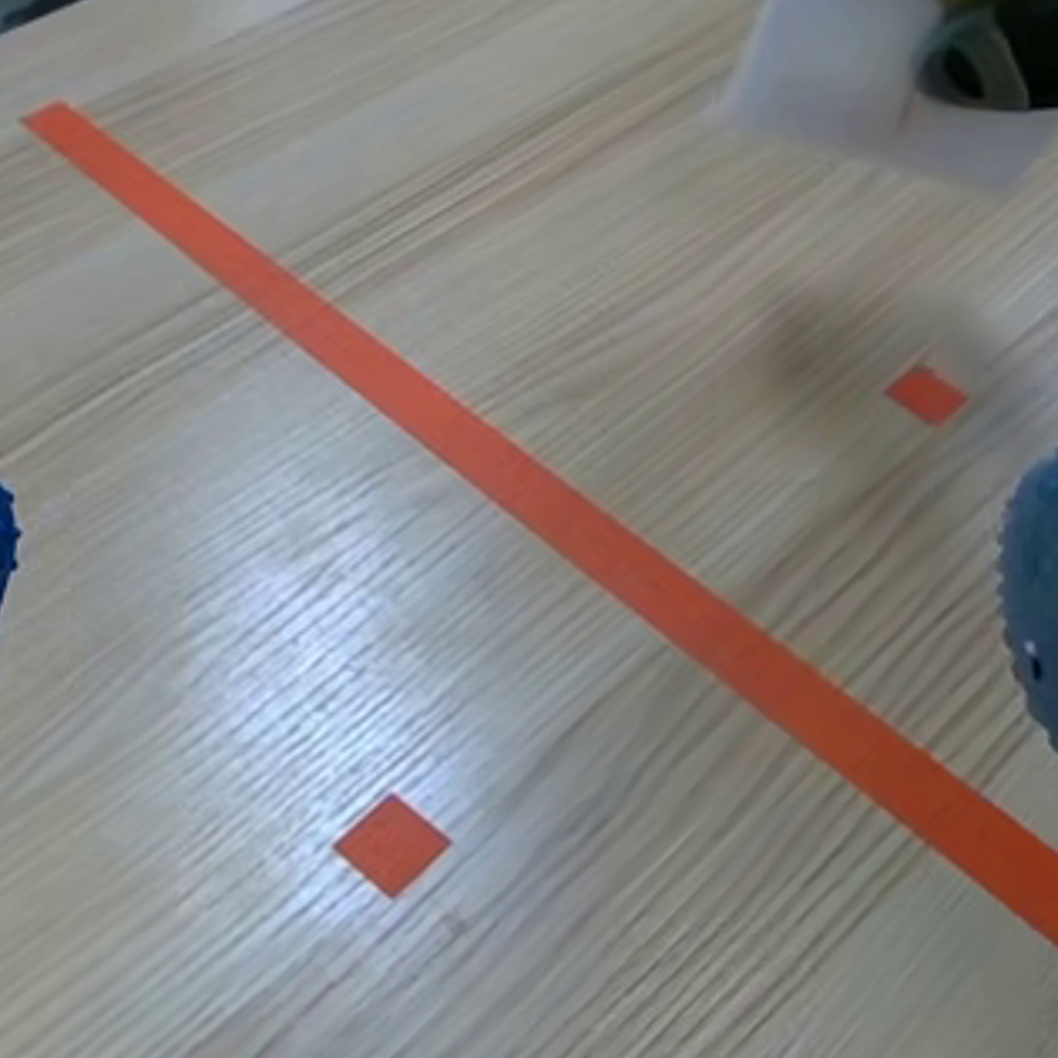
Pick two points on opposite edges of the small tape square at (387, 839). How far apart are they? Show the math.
Real size ≈ 1.9 cm
Edges: (365, 817), (422, 874)
Size in the image = √((422 − 365)² + (874 − 817)²) = 81 px
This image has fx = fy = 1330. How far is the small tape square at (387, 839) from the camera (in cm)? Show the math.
Distance = focal length × real size / size in the image = 1330 × 1.9 / 81 = 31.2 cm
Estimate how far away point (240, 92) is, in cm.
52.6
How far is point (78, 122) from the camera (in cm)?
51.7
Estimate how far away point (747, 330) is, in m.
0.425
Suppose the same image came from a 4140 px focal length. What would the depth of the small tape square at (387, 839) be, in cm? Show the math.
Distance = focal length × real size / size in the image = 4140 × 1.9 / 81 = 97.1 cm
